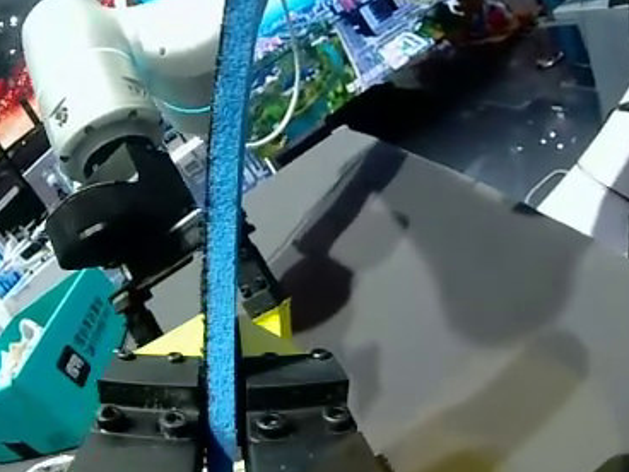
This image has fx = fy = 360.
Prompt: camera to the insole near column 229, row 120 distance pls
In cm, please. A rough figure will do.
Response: 7 cm

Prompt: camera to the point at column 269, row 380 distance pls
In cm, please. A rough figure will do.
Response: 8 cm

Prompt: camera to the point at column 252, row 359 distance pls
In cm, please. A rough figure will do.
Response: 9 cm

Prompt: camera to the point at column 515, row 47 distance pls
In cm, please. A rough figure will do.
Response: 244 cm

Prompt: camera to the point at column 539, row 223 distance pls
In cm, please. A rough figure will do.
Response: 31 cm

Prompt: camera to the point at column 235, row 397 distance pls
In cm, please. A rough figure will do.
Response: 8 cm

